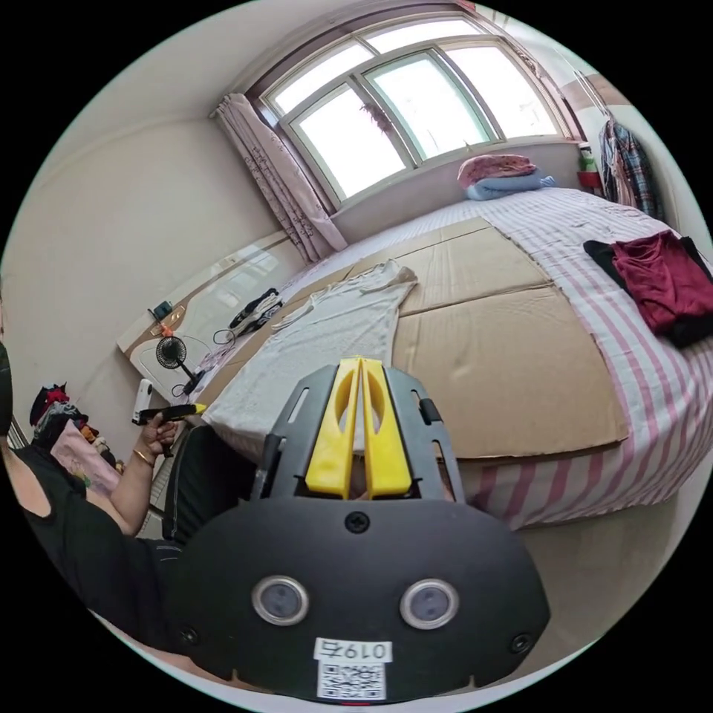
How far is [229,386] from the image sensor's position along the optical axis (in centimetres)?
76.6

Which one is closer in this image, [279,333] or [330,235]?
[279,333]

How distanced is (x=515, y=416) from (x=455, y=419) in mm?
76

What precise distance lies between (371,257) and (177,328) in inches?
70.12

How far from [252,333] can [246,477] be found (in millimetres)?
1093

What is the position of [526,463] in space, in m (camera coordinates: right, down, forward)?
(0.183, 0.106, 0.164)

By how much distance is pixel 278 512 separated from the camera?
46mm

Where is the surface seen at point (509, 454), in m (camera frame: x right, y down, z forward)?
(0.163, 0.095, 0.176)

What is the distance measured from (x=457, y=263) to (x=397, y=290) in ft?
0.700

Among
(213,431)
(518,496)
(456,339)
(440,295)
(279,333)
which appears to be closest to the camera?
(518,496)

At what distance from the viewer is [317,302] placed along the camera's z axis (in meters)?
1.018

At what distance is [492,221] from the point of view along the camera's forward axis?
812 millimetres

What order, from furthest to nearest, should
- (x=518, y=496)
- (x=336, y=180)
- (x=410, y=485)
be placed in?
(x=336, y=180) → (x=518, y=496) → (x=410, y=485)

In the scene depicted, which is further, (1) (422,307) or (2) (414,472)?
(1) (422,307)

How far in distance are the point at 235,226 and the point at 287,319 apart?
2279 mm

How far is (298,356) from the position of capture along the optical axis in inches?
24.79

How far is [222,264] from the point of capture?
1.924 metres

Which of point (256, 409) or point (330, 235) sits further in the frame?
point (330, 235)

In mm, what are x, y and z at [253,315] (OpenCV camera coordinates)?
(-796, -389, 1459)

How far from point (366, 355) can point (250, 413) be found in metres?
0.375

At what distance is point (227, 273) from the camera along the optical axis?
77.25 inches

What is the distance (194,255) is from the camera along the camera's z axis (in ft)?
5.478

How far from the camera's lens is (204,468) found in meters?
0.605
